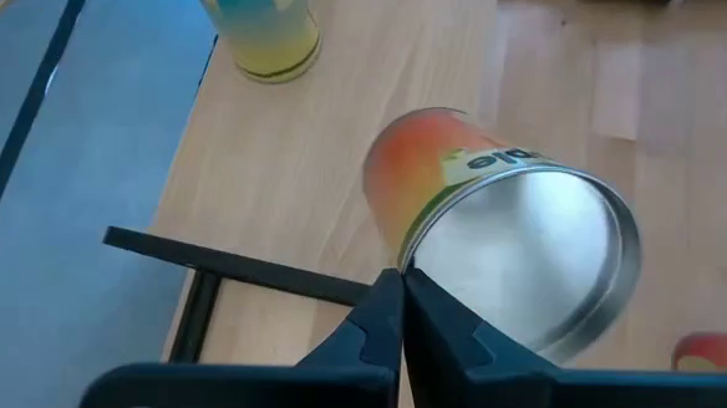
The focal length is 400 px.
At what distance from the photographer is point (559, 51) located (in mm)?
446

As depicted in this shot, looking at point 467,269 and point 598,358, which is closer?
point 467,269

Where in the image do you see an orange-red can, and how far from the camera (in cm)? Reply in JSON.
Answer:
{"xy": [506, 241], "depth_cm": 12.5}

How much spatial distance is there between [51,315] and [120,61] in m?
0.922

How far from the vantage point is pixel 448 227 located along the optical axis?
11.9cm

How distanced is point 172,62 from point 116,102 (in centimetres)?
24.6

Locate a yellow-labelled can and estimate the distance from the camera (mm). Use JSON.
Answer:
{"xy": [264, 37], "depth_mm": 245}

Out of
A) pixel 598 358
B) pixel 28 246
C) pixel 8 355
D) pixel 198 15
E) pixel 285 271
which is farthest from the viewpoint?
pixel 198 15

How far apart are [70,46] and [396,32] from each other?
1750 mm

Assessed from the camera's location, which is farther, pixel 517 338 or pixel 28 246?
pixel 28 246

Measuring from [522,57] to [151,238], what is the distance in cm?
41.0

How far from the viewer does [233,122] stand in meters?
0.280

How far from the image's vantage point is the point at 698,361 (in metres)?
0.322

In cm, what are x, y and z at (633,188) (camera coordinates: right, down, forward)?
(26.5, -1.5, 39.6)

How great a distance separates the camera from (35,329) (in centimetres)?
123.0

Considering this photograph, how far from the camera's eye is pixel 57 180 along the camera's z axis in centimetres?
137.1

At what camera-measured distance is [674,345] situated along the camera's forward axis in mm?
353

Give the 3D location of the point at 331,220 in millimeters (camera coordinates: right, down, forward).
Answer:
(-20, 11, 256)

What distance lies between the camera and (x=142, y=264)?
49.95 inches
